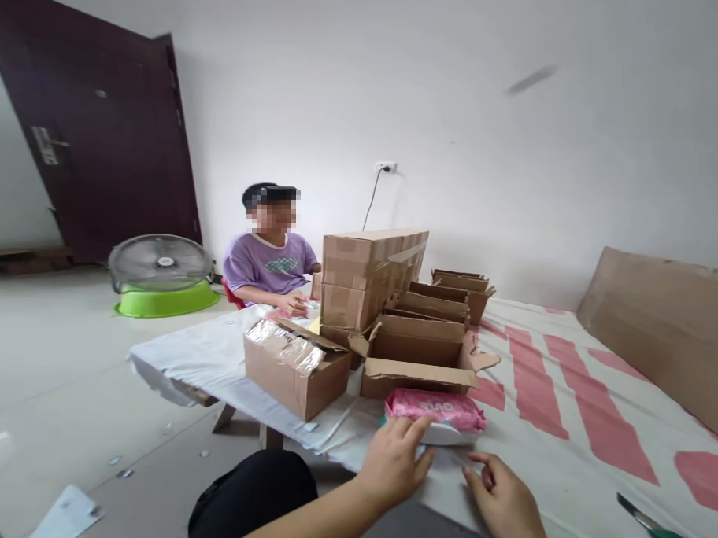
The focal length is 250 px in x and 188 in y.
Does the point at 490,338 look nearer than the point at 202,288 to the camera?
Yes

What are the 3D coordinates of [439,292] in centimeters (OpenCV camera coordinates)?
(29.4, 11.4, 87.0)

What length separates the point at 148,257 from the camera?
5.905 ft

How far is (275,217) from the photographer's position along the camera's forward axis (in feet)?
3.68

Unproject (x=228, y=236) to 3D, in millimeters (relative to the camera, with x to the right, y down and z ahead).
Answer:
(-1112, -361, 2237)

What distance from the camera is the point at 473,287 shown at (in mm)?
951

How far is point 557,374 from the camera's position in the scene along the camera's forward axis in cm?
62.8

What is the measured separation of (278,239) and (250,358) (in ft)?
2.55

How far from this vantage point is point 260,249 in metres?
1.15

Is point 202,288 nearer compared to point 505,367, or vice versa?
point 505,367

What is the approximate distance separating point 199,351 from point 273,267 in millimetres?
602

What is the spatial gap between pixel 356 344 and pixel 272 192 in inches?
37.44

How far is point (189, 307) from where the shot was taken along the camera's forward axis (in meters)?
2.03

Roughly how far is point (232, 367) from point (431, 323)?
494 millimetres

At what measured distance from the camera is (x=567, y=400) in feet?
1.75

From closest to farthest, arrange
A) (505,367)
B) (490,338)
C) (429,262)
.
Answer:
1. (505,367)
2. (490,338)
3. (429,262)

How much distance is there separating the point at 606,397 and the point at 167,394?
46.69 inches

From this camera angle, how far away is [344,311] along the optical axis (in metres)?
0.56

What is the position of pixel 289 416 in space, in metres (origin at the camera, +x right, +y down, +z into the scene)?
(-0.131, 0.373, 0.473)

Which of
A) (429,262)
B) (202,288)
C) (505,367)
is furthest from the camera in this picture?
(202,288)

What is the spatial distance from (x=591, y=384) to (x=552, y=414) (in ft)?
0.75

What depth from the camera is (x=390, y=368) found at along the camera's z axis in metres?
0.43
